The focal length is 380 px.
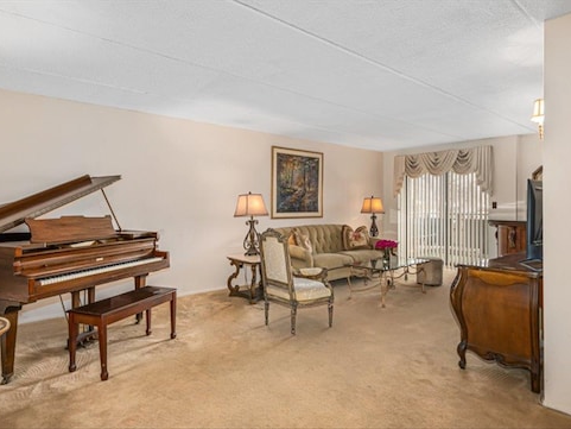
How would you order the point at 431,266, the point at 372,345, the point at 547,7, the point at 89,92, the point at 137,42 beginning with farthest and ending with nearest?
the point at 431,266 → the point at 89,92 → the point at 372,345 → the point at 137,42 → the point at 547,7

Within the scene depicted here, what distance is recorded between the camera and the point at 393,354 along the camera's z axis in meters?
3.15

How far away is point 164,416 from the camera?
2256mm

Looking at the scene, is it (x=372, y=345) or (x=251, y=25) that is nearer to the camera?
(x=251, y=25)

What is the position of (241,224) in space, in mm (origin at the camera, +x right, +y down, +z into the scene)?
(-679, 147, 5934)

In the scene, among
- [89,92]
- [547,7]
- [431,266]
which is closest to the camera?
[547,7]

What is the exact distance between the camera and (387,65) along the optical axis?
3.20m

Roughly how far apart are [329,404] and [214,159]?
396 cm

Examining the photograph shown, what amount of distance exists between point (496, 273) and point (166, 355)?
2.60m

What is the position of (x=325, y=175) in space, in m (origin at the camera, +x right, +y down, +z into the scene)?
(0.76, -0.73, 7.16)

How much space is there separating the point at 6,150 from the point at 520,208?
724cm

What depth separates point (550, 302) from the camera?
2.30m

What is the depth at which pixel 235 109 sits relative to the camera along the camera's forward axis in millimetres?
4694

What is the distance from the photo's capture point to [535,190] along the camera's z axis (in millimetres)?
2598

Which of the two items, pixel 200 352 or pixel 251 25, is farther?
pixel 200 352

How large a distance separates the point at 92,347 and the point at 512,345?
3.34 metres

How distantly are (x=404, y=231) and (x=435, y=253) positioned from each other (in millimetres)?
764

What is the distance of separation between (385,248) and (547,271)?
135 inches

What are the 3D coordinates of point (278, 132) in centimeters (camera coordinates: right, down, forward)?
(-11, -130, 608)

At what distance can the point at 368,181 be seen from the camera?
316 inches

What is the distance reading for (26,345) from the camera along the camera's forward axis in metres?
3.42

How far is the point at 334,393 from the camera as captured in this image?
250cm
